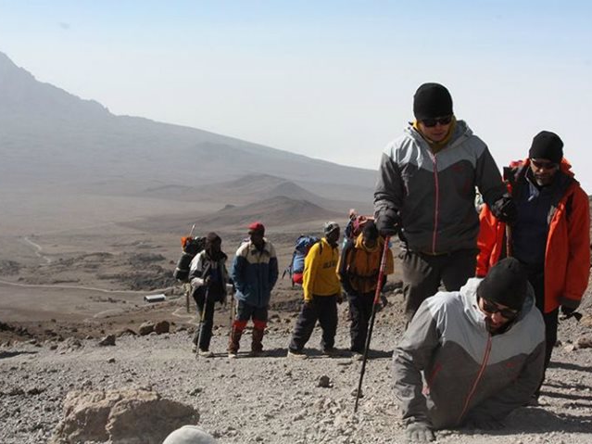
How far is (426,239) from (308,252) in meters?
4.68

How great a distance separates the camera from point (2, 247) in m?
55.4

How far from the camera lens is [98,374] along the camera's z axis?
9860 mm

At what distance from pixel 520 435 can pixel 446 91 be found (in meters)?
2.07

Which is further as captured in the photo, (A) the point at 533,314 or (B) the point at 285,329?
(B) the point at 285,329

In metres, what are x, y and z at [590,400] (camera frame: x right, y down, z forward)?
(2.05, 1.25, 6.39)

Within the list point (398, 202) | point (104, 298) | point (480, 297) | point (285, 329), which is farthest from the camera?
point (104, 298)

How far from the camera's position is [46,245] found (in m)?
58.0

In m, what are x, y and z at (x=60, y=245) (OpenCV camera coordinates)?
(-14.74, 1.45, 57.79)

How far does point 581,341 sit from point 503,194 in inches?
163

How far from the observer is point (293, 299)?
2344 centimetres

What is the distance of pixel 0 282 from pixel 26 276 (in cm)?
211

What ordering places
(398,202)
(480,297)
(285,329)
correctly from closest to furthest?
(480,297), (398,202), (285,329)

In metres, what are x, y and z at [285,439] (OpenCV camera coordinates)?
(-0.06, 1.34, 5.67)

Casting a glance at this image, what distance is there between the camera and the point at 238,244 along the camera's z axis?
50.5m

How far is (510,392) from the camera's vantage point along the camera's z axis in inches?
206

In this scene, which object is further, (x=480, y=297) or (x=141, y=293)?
(x=141, y=293)

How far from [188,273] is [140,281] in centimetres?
2376

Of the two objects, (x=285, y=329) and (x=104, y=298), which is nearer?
(x=285, y=329)

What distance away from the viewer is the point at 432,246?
580 cm

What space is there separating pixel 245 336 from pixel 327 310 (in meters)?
3.18

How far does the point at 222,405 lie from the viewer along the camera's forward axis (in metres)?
7.12

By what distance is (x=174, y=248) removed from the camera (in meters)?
51.2
